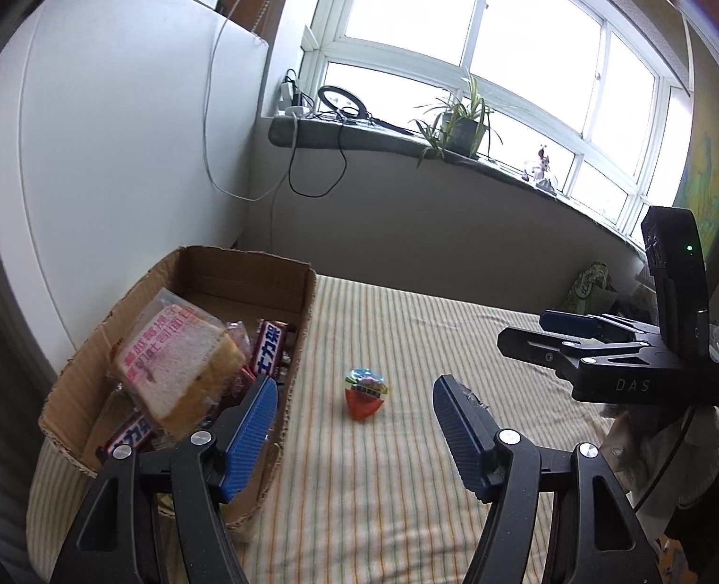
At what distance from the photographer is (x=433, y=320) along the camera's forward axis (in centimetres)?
37.7

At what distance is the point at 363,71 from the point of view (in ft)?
3.671

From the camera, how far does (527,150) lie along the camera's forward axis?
51.40 inches

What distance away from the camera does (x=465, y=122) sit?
24.63 inches

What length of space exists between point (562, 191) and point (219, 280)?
1.922 metres

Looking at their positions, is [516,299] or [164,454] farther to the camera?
[516,299]

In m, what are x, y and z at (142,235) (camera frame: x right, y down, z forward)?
(-0.277, -0.076, 0.292)

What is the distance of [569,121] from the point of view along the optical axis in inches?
46.45

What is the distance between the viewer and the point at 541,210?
0.728 metres

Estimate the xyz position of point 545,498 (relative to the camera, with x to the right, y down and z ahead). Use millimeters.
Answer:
(178, 192, 180)

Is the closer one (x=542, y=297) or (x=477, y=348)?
(x=477, y=348)

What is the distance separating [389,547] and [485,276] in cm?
82.3

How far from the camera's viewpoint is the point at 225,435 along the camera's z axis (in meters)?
0.072

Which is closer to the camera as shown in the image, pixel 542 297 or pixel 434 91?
pixel 542 297

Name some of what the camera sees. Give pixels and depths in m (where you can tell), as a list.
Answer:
- cardboard box [309,292]: 0.284 m
- jelly cup [366,399]: 0.239 m
- striped tablecloth [408,462]: 0.205 m
- white cabinet panel [101,156]

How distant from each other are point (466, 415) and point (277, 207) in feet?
2.393

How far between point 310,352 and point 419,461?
0.150 m

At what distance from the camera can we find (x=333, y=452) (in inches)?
7.94
